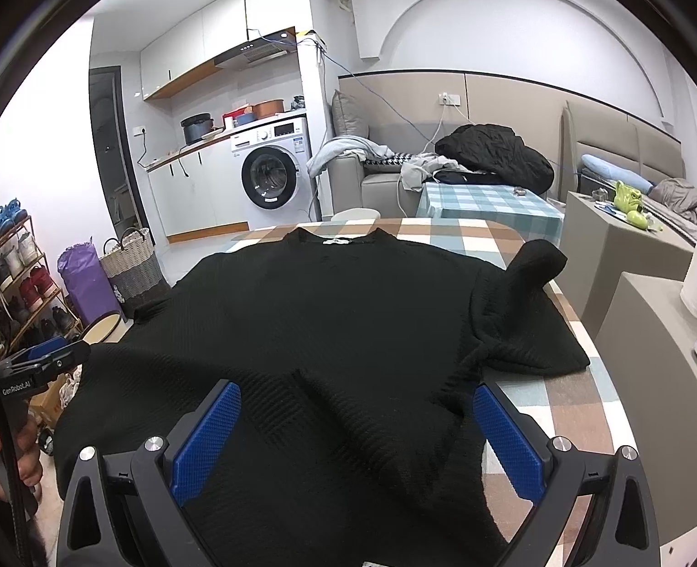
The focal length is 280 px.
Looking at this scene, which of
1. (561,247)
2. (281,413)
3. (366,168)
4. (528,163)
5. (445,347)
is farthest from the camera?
(366,168)

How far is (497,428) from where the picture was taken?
0.268 feet

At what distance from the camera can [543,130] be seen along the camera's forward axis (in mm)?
1910

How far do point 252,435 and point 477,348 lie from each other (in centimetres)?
20.9

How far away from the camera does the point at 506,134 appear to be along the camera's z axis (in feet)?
4.971

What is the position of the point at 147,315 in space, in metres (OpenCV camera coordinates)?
(-0.346, 0.047, 0.385)

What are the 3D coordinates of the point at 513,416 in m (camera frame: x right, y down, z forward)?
(0.058, 0.045, 0.076)

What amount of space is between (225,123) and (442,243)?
99.01 inches

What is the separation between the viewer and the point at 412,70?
184.6 centimetres

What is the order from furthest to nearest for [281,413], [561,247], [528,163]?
1. [528,163]
2. [561,247]
3. [281,413]

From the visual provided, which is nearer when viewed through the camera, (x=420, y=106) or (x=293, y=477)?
(x=293, y=477)

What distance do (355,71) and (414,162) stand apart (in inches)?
47.48

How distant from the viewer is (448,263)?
16.27 inches

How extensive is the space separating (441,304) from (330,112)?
2059 mm

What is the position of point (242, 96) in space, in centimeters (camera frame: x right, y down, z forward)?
(-112.9, -201.6, 231.2)

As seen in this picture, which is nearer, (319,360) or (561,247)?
(319,360)

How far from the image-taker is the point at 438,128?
2051 mm

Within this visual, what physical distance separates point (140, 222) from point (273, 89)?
85.27 inches

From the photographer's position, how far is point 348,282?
402mm

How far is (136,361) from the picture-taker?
0.843ft

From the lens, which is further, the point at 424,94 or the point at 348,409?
the point at 424,94

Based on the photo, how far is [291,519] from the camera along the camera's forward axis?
130mm

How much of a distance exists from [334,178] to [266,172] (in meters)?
0.770
